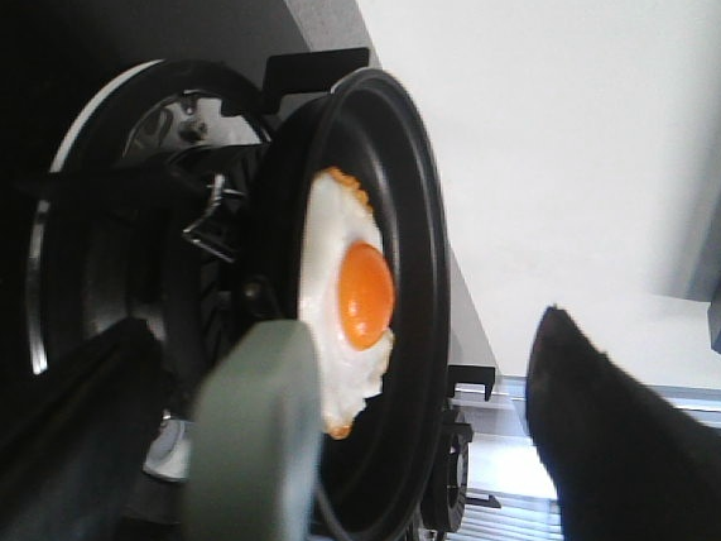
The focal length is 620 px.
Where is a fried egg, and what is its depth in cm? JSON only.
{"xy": [346, 295], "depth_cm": 22.2}
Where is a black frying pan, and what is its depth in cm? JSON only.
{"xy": [364, 128], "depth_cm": 25.2}
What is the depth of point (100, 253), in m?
0.189
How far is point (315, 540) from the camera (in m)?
0.187
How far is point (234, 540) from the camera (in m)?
0.082
